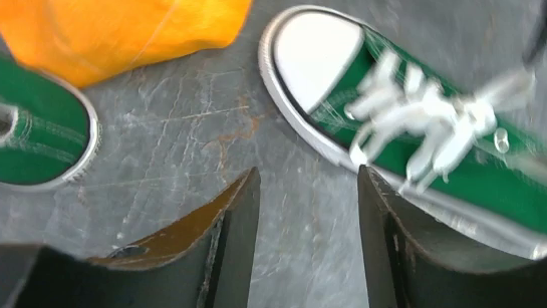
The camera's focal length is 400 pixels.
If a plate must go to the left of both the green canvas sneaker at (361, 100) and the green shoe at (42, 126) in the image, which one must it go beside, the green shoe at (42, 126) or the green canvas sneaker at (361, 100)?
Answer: The green shoe
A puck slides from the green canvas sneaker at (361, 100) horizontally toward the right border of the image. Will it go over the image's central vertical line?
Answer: No
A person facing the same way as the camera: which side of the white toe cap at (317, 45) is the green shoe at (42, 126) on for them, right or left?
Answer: Left
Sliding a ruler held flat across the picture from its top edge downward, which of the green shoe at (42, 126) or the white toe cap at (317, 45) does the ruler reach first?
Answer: The white toe cap
